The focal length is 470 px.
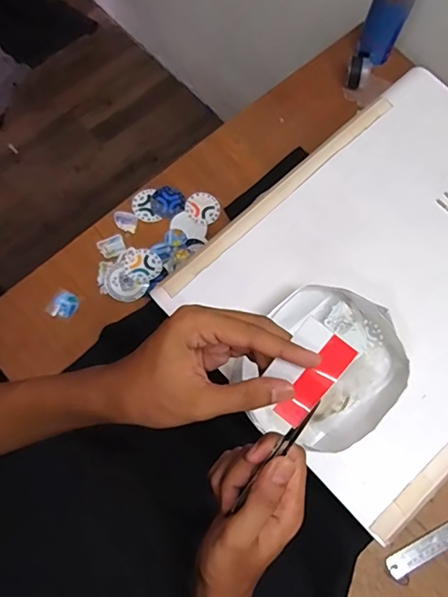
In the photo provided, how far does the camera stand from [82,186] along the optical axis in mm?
1765

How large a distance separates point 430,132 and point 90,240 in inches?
20.98

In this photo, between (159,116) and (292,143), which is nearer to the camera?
(292,143)

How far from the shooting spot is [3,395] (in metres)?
0.342

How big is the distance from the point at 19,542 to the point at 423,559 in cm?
54.1

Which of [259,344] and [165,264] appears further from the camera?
[165,264]

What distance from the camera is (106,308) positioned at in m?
0.744

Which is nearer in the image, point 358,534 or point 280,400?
point 280,400

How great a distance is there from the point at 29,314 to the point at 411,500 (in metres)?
0.600

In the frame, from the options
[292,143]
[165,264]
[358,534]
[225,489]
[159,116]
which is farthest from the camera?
[159,116]

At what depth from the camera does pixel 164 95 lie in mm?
1810

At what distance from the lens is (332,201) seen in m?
0.622

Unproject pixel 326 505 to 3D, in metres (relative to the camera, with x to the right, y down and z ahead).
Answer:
(0.139, 0.282, 0.628)

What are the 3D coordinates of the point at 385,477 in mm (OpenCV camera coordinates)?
(184, 204, 524)

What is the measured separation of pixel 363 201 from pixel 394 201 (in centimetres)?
4.1

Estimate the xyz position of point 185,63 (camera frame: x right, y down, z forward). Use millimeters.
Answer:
(-164, -1015, 2083)

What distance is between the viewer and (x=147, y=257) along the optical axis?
76.5cm

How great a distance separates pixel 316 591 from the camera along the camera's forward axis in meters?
0.609

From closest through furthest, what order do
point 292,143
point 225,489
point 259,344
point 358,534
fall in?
point 259,344, point 225,489, point 358,534, point 292,143

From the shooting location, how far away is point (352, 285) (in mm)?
594

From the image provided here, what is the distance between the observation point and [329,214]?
24.32 inches

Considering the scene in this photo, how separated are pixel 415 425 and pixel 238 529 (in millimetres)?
306

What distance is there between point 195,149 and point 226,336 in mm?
591
